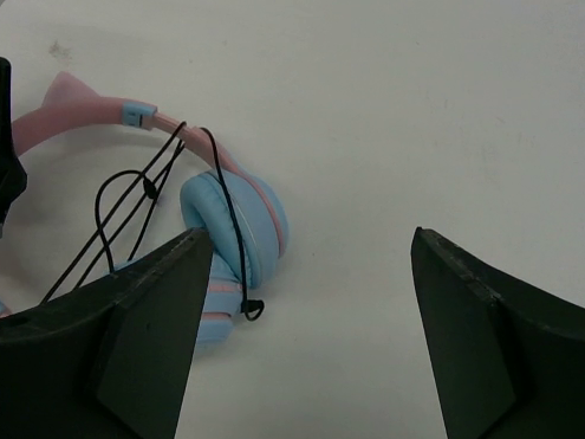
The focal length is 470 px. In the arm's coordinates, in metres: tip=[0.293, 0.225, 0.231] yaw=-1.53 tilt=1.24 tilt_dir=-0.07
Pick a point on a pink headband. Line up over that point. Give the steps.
Pink headband: at (72, 107)
Going straight down, the gripper lands at: (235, 296)
Error right in the image: about -0.121 m
Error up in the image: about 0.126 m
Image right, in the arm's axes = (cos(yaw), sin(yaw)) = (cos(-1.53), sin(-1.53)) = (0.041, -0.999)
Image up, in the arm's axes = (-sin(yaw), cos(yaw)) = (0.999, 0.041)
Move = error right * image right + error up * image up = -0.121 * (0.041, -0.999) + 0.126 * (0.999, 0.041) = (0.121, 0.126) m
New position = tip + move = (0.293, 0.225) + (0.121, 0.126) = (0.414, 0.351) m
Length of the move = sqrt(0.121^2 + 0.126^2) = 0.175 m
Lined up before moving (within 0.02 m)? 0.175 >= 0.02, so no
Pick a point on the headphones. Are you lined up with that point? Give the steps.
Headphones: at (246, 225)
Going straight down, the gripper lands at: (235, 296)
Error right in the image: about 0.003 m
Error up in the image: about 0.043 m
Image right, in the arm's axes = (cos(yaw), sin(yaw)) = (cos(-1.53), sin(-1.53)) = (0.041, -0.999)
Image up, in the arm's axes = (-sin(yaw), cos(yaw)) = (0.999, 0.041)
Move = error right * image right + error up * image up = 0.003 * (0.041, -0.999) + 0.043 * (0.999, 0.041) = (0.043, -0.001) m
New position = tip + move = (0.293, 0.225) + (0.043, -0.001) = (0.336, 0.224) m
Length of the move = sqrt(0.043^2 + (-0.001)^2) = 0.043 m
Lined up (within 0.02 m)? 0.043 >= 0.02, so no
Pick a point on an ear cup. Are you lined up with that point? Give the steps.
Ear cup: at (203, 205)
Going straight down, the gripper lands at: (235, 296)
Error right in the image: about -0.026 m
Error up in the image: about 0.057 m
Image right, in the arm's axes = (cos(yaw), sin(yaw)) = (cos(-1.53), sin(-1.53)) = (0.041, -0.999)
Image up, in the arm's axes = (-sin(yaw), cos(yaw)) = (0.999, 0.041)
Move = error right * image right + error up * image up = -0.026 * (0.041, -0.999) + 0.057 * (0.999, 0.041) = (0.056, 0.028) m
New position = tip + move = (0.293, 0.225) + (0.056, 0.028) = (0.349, 0.253) m
Length of the move = sqrt(0.056^2 + 0.028^2) = 0.063 m
Lined up (within 0.02 m)? 0.063 >= 0.02, so no
